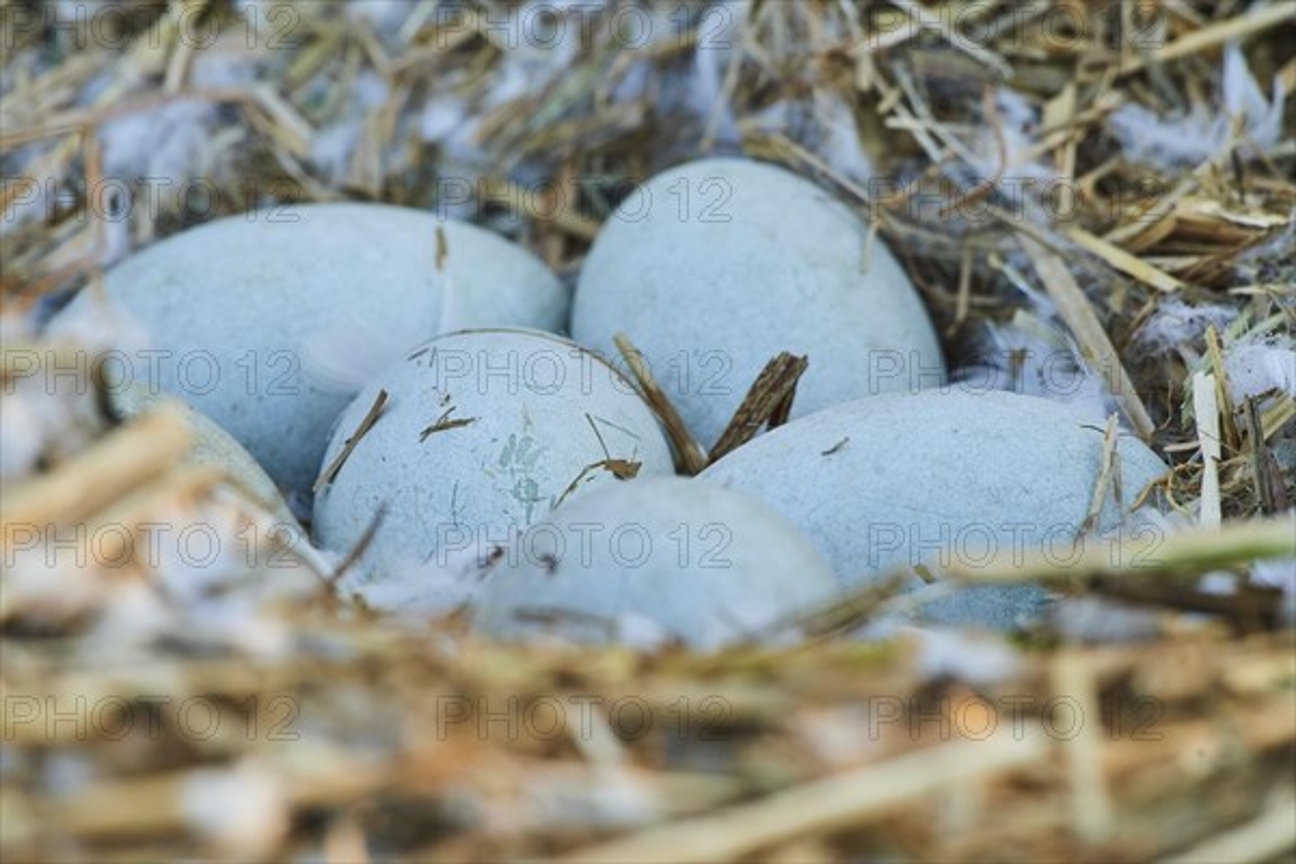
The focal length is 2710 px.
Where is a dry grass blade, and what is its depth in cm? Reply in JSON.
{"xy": [1089, 333], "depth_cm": 57.7}
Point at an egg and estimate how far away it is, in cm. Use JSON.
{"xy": [312, 312], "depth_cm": 56.3}
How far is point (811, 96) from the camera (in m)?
0.62
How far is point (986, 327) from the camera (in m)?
0.59
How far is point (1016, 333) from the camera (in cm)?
58.5
